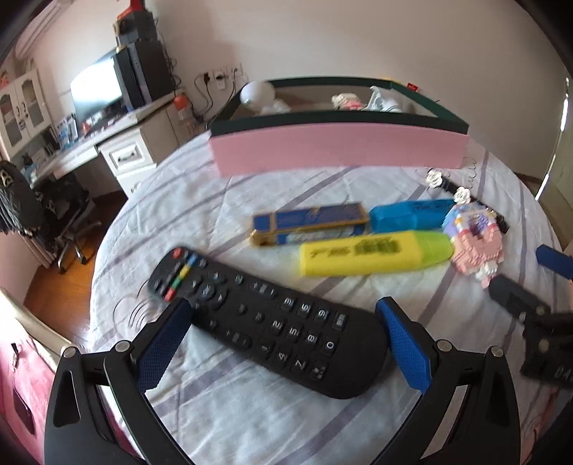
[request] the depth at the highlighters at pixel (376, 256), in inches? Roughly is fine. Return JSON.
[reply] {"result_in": 5}
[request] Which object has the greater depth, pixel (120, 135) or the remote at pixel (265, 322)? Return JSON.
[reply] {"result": "pixel (120, 135)"}
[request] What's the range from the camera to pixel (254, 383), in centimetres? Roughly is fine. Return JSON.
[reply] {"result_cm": 9}
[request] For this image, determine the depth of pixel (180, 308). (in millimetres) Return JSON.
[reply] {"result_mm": 98}
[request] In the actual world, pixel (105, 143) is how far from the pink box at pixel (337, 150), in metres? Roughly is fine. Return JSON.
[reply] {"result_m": 1.10}
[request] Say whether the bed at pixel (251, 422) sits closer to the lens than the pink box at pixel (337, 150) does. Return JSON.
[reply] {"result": true}
